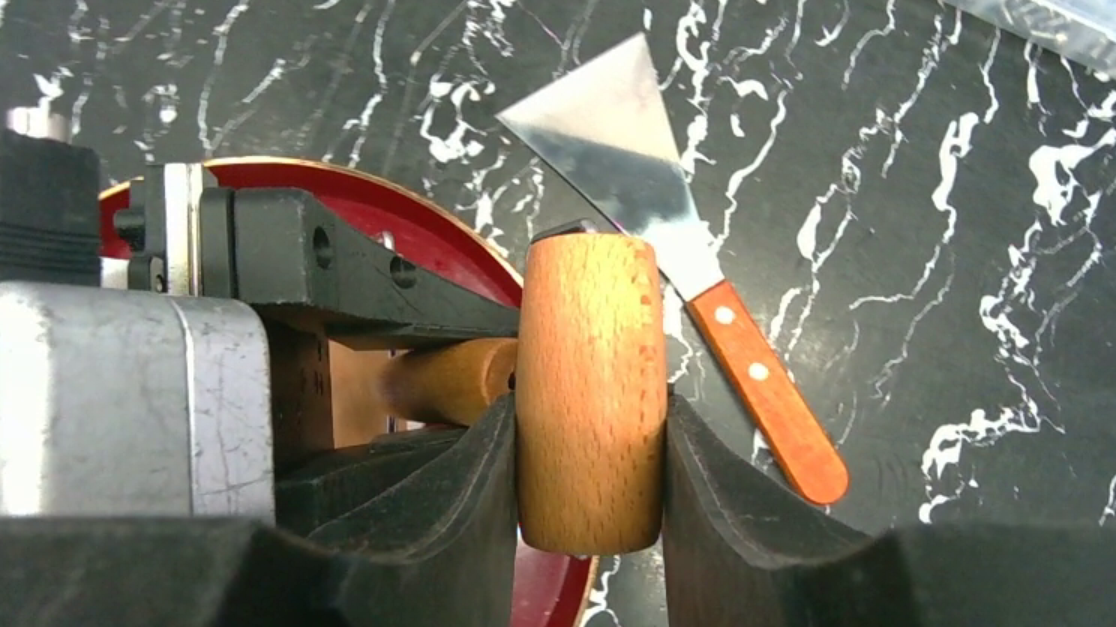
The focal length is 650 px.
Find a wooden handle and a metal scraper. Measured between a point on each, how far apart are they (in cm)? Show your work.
Wooden handle: at (800, 444), depth ~ 30.2 cm
Metal scraper: at (593, 123), depth ~ 31.8 cm
Difference in the image plane ~ 18.1 cm
Depth difference = 31.8 - 30.2 = 1.6 cm
Distance = sqrt(difference in the image plane**2 + depth difference**2) = sqrt(18.1**2 + 1.6**2) = 18.2 cm
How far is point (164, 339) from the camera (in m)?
0.063
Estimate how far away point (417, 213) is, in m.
0.283
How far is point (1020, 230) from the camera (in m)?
0.326
